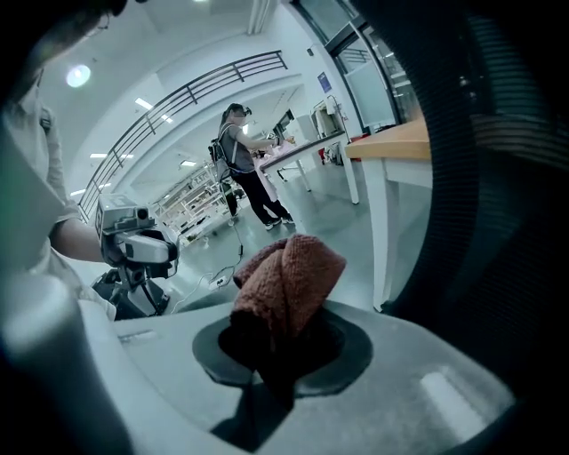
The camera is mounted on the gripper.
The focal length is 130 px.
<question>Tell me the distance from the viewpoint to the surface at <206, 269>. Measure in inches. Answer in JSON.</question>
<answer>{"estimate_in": 67.6}</answer>
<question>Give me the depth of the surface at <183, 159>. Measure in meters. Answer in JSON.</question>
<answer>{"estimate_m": 3.404}</answer>
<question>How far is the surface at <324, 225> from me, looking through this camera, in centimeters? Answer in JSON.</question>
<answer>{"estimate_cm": 131.2}</answer>
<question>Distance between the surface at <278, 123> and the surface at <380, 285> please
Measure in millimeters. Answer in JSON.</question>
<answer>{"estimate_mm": 7060}</answer>
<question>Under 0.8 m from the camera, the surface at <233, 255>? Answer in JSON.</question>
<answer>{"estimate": false}</answer>
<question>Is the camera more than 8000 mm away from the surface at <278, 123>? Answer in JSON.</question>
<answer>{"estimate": false}</answer>
